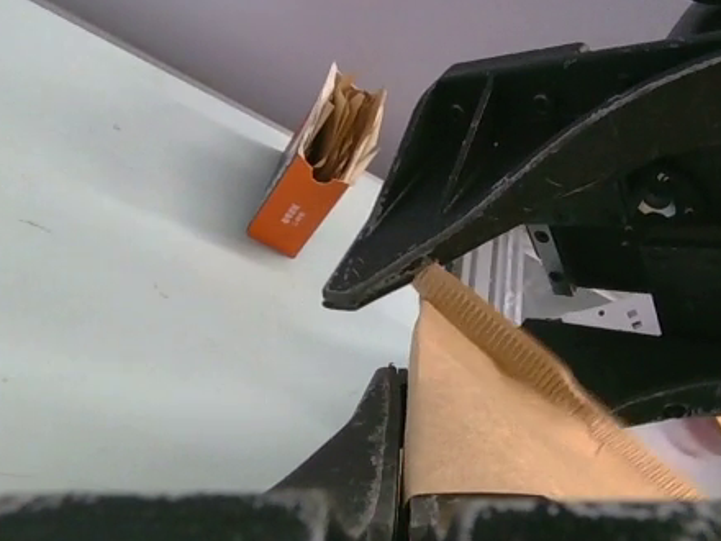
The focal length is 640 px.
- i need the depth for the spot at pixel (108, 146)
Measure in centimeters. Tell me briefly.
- The camera is separated from the spot at pixel (108, 146) by 64.0 centimeters.
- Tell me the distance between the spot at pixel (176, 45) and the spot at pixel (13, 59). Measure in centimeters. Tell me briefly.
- Straight-line distance, the spot at pixel (176, 45) to the spot at pixel (13, 59): 18.7 centimeters.
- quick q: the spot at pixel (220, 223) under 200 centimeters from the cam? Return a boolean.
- true
